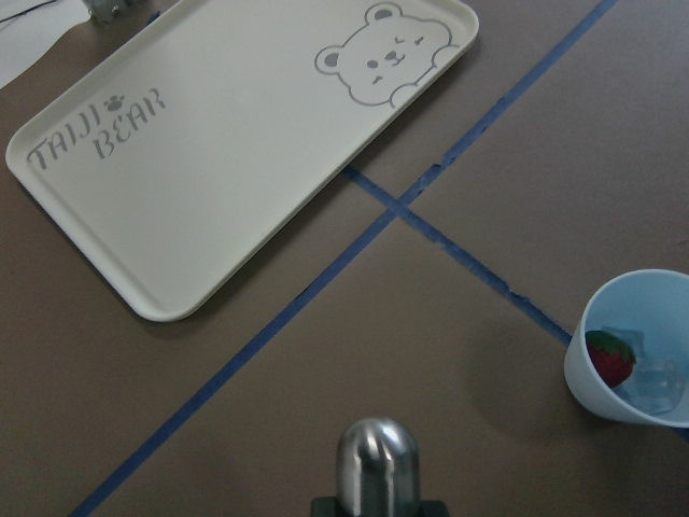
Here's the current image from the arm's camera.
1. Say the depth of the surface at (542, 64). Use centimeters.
41.3 cm
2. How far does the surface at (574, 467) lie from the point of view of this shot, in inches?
11.6 in
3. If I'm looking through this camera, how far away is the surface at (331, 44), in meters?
0.455 m
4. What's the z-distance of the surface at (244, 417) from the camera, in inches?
13.2 in
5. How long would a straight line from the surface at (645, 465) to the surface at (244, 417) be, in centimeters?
24.6 cm
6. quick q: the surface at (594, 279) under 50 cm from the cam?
yep
